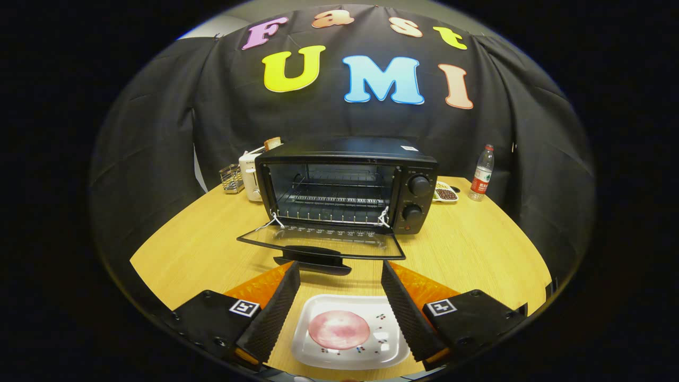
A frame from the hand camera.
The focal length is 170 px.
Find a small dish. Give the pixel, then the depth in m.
(x=445, y=193), 0.51 m

